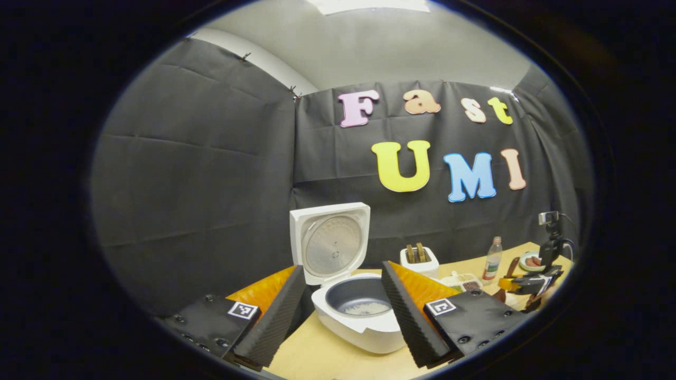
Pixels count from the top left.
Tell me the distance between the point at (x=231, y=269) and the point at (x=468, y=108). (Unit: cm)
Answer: 179.7 centimetres
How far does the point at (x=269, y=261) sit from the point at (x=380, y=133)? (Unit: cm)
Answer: 109.9 centimetres
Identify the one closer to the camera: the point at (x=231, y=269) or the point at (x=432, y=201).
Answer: the point at (x=231, y=269)
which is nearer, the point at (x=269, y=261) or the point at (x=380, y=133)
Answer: the point at (x=269, y=261)
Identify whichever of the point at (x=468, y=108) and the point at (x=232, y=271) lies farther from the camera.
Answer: the point at (x=468, y=108)
